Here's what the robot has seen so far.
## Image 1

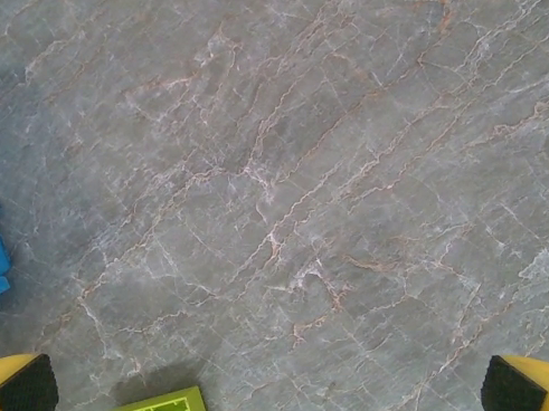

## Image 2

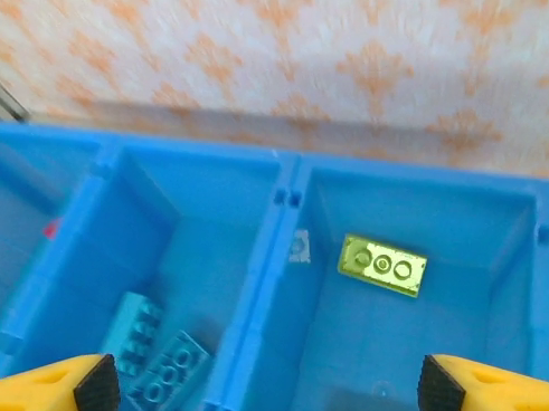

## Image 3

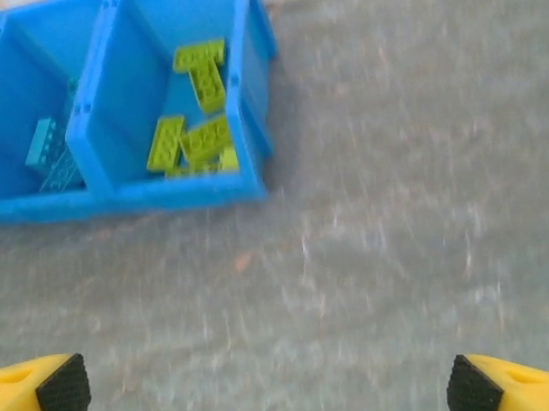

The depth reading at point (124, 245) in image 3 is 45.3 cm.
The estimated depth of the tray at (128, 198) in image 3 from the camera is 40.5 cm.
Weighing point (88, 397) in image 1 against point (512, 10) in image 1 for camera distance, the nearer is point (512, 10) in image 1.
